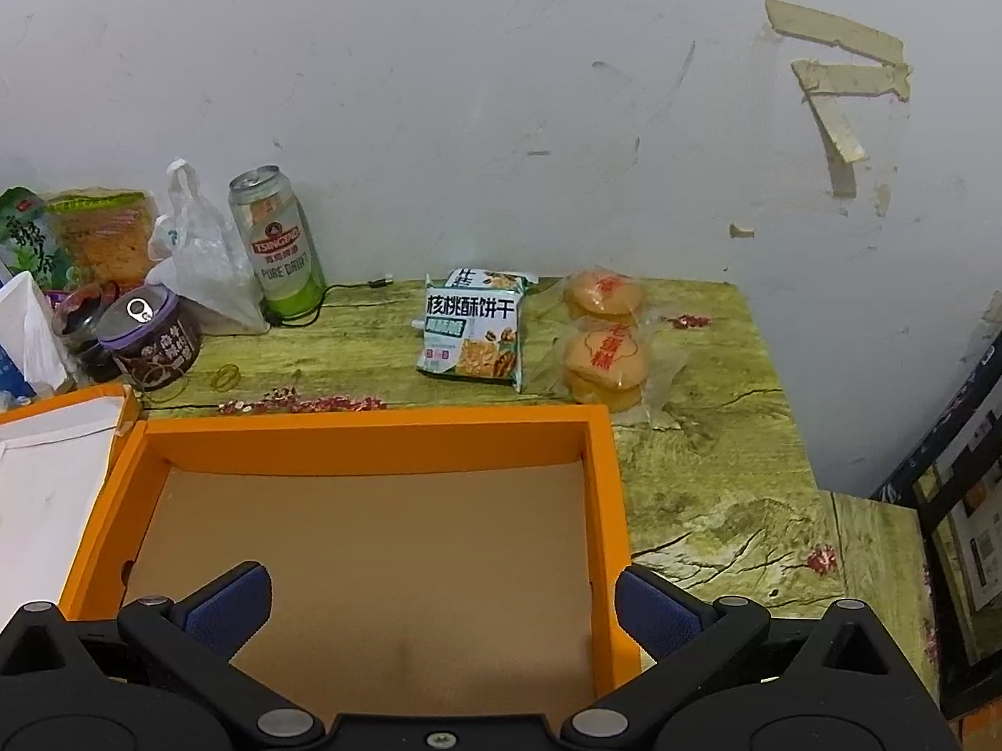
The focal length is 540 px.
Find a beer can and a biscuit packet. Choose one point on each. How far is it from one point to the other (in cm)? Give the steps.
Beer can: at (261, 197), depth ≈ 45.1 cm
Biscuit packet: at (471, 323), depth ≈ 44.1 cm
Offset in the image plane ≈ 23.8 cm
Depth offset = 45.1 - 44.1 = 1.0 cm
Straight-line distance = √(offset in the image plane² + depth offset²) = √(23.8² + 1.0²) = 23.8 cm
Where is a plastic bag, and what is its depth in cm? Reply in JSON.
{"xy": [205, 265], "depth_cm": 46.7}
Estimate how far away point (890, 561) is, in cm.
58.4
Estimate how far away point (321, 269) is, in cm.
57.7
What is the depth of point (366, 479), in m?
0.41
